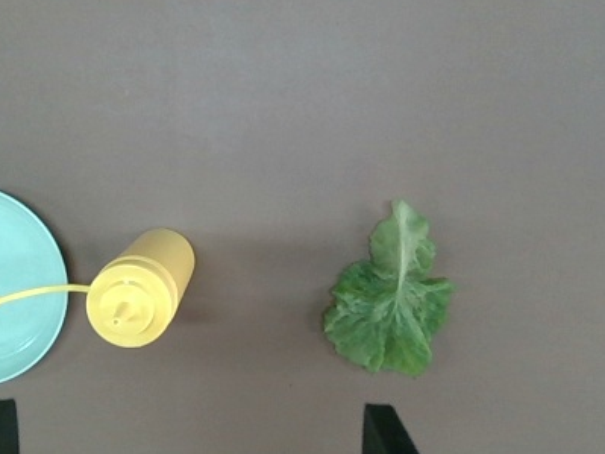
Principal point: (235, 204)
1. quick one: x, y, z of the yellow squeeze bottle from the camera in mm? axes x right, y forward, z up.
(-69, 405, -61)
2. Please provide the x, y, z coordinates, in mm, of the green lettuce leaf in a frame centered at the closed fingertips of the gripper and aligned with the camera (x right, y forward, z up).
(151, 400, -54)
